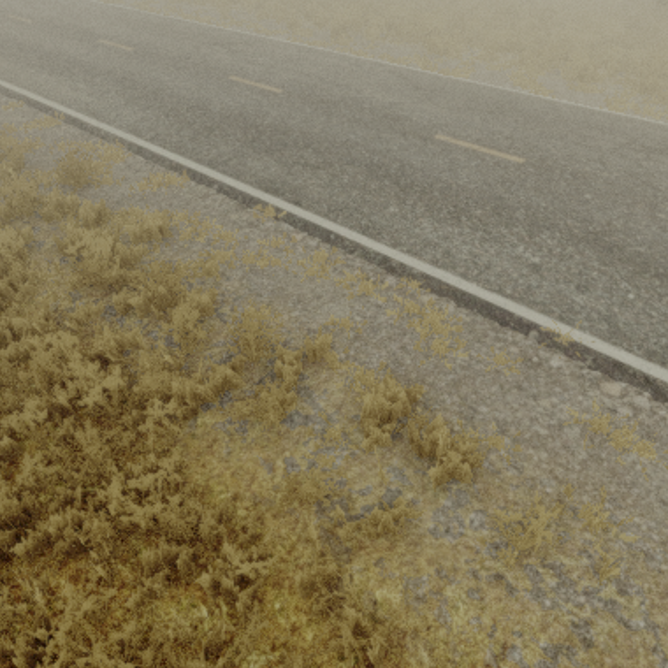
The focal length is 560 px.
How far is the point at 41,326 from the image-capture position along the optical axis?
679 centimetres

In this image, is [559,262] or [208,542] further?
[559,262]

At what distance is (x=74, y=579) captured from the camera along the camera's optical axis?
15.5 ft

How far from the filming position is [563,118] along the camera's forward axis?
11665 millimetres

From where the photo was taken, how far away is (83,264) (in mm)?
7117

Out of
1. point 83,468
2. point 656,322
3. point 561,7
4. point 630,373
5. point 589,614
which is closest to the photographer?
point 589,614

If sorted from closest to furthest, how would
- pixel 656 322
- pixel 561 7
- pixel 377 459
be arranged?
pixel 377 459 < pixel 656 322 < pixel 561 7

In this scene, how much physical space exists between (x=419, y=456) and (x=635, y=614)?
2043mm

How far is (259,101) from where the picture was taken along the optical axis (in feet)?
40.4

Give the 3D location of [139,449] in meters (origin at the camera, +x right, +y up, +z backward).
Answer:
(-2.06, -1.21, -5.77)

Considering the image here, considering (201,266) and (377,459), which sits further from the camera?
(201,266)

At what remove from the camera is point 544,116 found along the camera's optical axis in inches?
461

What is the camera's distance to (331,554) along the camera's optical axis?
16.2ft

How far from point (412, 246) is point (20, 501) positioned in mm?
5793

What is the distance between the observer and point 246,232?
867 centimetres

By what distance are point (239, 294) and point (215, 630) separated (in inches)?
170

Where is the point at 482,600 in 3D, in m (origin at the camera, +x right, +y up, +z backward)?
(1.15, -2.11, -4.62)

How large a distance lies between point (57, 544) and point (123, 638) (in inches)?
41.8

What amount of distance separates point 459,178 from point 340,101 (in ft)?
13.8

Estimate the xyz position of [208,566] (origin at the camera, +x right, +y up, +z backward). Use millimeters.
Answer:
(-1043, -1897, -4539)

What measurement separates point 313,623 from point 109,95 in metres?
12.5

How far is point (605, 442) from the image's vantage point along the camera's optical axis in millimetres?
5828

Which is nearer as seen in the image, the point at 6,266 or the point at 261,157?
the point at 6,266
